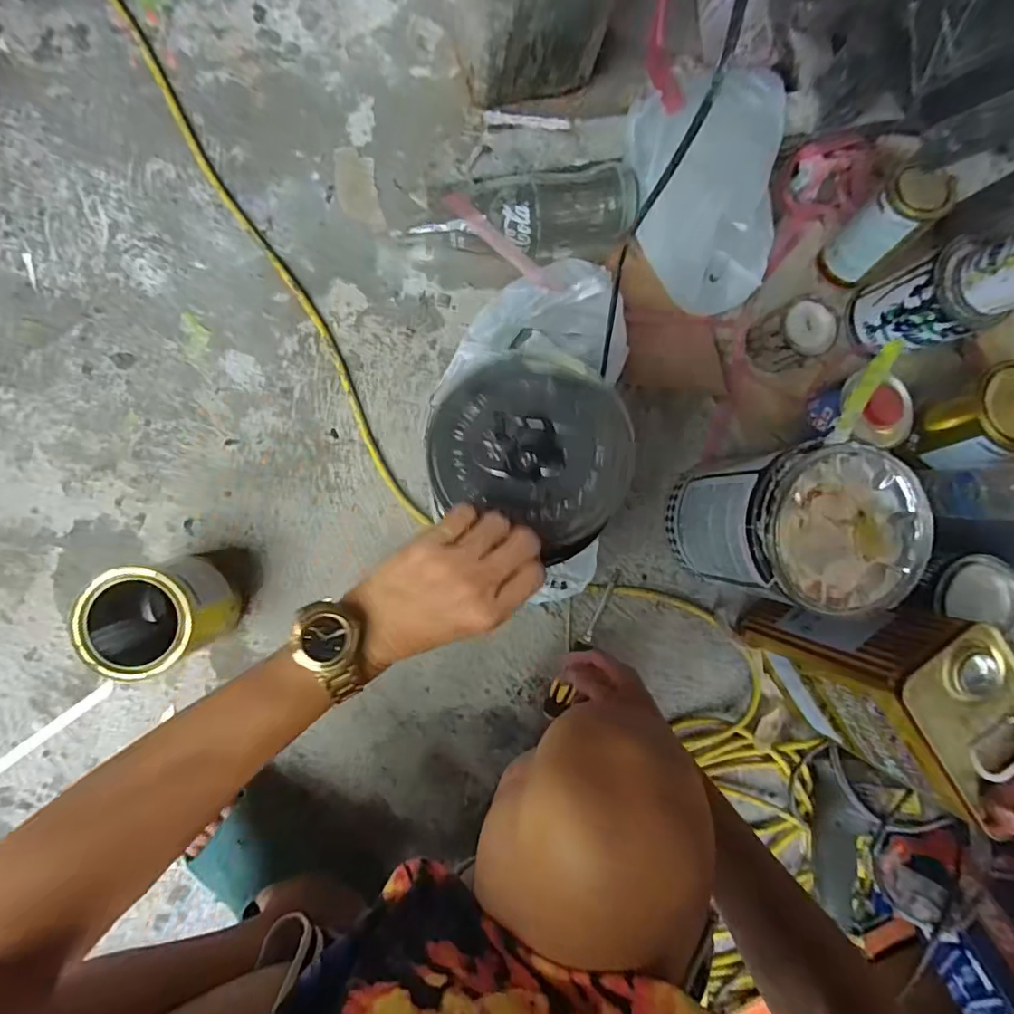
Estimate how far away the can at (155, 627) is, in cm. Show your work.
Endpoints: (68, 619), (240, 618)
Actual size: about 17.8 cm
Size in the image = sqrt((240 - 68)^2 + (619 - 618)^2) = 172 px
Focal length: about 520 px
Depth = focal length * actual size / size in the image = 520 * 17.8 / 172 = 53.8 cm
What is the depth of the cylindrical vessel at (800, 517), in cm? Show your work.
Endpoints: (673, 488), (928, 564)
Actual size: about 29.0 cm
Size in the image = sqrt((928 - 673)^2 + (564 - 488)^2) = 266 px
Depth = focal length * actual size / size in the image = 520 * 29.0 / 266 = 56.7 cm
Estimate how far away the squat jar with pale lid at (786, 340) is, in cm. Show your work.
Endpoints: (750, 362), (837, 314)
Actual size: about 12.4 cm
Size in the image = sqrt((837 - 750)^2 + (362 - 314)^2) = 99 px
Depth = focal length * actual size / size in the image = 520 * 12.4 / 99 = 65.1 cm
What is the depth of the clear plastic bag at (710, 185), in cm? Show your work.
Endpoints: (731, 67), (710, 316)
Actual size: about 29.1 cm
Size in the image = sqrt((731 - 710)^2 + (316 - 67)^2) = 250 px
Depth = focal length * actual size / size in the image = 520 * 29.1 / 250 = 60.5 cm
